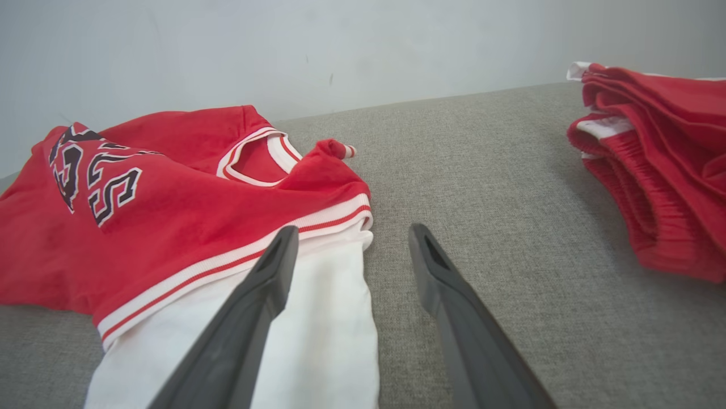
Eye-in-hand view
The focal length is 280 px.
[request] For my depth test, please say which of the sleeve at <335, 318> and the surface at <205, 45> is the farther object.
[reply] the surface at <205, 45>
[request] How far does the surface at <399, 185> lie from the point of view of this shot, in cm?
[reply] 19.6 centimeters
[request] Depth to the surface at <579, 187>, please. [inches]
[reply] 6.7 inches
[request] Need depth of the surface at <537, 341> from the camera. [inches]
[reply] 4.5 inches
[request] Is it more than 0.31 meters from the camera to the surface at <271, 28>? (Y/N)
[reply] Y
